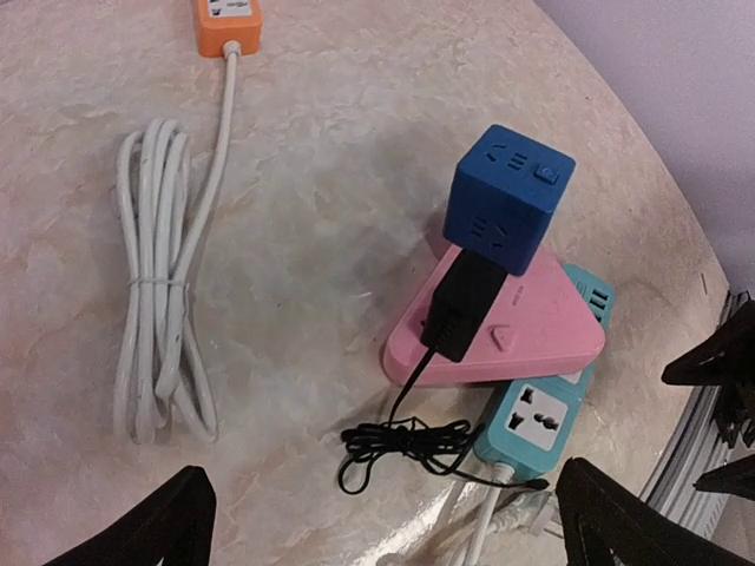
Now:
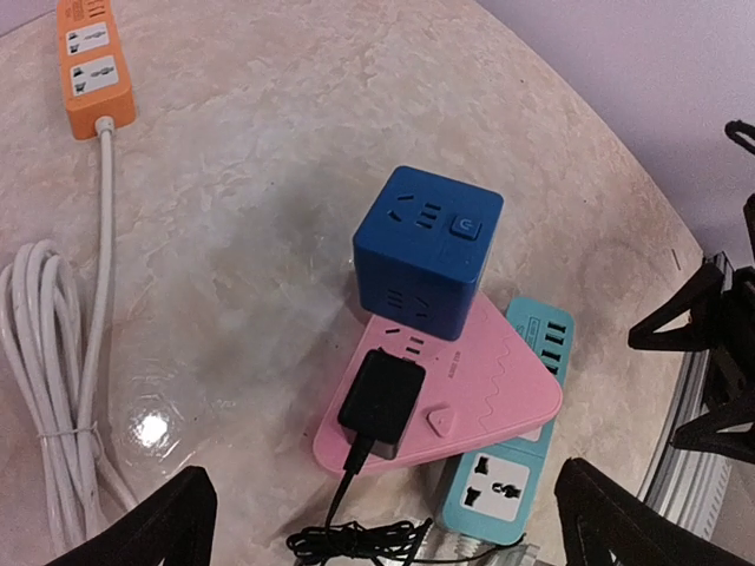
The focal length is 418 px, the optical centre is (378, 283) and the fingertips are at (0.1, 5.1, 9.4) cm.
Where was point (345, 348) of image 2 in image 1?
[420, 273]
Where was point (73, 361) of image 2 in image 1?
[179, 227]
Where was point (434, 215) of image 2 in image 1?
[522, 162]
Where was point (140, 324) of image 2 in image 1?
[242, 215]
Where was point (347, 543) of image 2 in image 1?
[403, 437]
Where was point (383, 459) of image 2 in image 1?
[449, 361]
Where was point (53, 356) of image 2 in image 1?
[166, 212]
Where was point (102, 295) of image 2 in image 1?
[215, 179]
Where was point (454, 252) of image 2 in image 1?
[536, 190]
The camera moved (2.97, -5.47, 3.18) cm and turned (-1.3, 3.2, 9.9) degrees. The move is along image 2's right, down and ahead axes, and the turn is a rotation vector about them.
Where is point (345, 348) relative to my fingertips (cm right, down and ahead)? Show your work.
Same point in image 1: (420, 273)
Lens distortion: small
Without the rotation = (420, 273) rotated by (1.3, -3.2, -9.9) degrees = (394, 259)
Shift in y = 259 - 348 = -89 px
Pixels from centre = 259 - 283 = -24 px
Depth = (focal length · move down - pixels from centre · move ahead) / shift = (418 · (-5.47) - (-24) · 3.18) / (-89) = (-2286.46 - (-76.32)) / (-89) = -2210.14 / (-89) = 24.8 cm
Right of the camera = (x - centre x) · depth / focal length = (345 - 378) · 24.8 / 418 = -2.0 cm
Down from the camera = (y - centre y) · depth / focal length = (348 - 283) · 24.8 / 418 = 3.9 cm
From the fingertips = (right, down, depth) - fingertips = (-2.0, 3.9, 24.8) - (0.1, 5.1, 9.4) = (-2.1, -1.2, 15.4) cm
Between the fingers? no
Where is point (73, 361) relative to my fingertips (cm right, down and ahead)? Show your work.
Same point in image 1: (179, 227)
Lens distortion: too large to triangulate
Depth ≈ 17.0 cm
Right of the camera ≈ -15.5 cm
Down from the camera ≈ 3.9 cm
From the fingertips = (right, down, depth) - fingertips = (-15.5, 3.9, 17.0) - (0.1, 5.1, 9.4) = (-15.6, -1.2, 7.6) cm
Between the fingers? no
